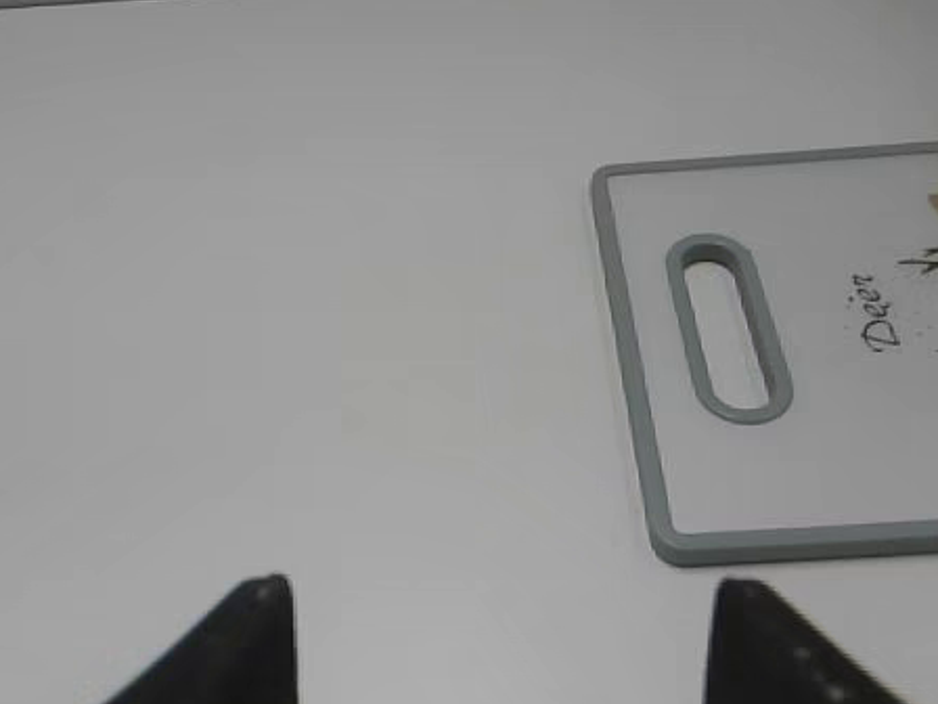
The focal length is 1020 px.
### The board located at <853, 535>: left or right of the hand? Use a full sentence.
Relative to the gripper, the board located at <853, 535> is on the right.

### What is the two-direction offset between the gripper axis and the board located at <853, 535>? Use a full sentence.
To line the gripper up with the board located at <853, 535> in its own frame, it should move 133mm right and 112mm down.

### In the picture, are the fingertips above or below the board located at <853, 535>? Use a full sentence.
The fingertips appear below the board located at <853, 535> in the picture.

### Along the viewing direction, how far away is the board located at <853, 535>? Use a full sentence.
Seen from the camera, the board located at <853, 535> lies at a depth of 378mm.

